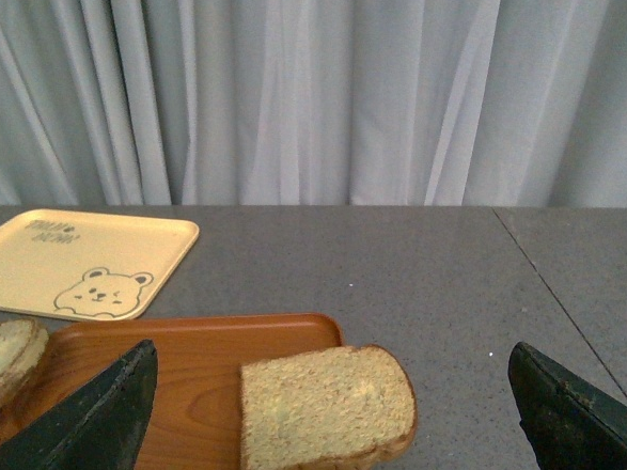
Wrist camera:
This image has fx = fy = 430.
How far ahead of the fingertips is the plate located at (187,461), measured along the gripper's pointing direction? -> Around 13.4 cm forward.
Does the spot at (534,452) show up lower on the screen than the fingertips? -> Yes.
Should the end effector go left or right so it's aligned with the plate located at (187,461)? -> The answer is left.
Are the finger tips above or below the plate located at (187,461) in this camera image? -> In the camera image, the finger tips are above the plate located at (187,461).
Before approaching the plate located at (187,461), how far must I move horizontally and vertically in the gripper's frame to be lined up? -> It's 9.6 cm left and 23.9 cm down.
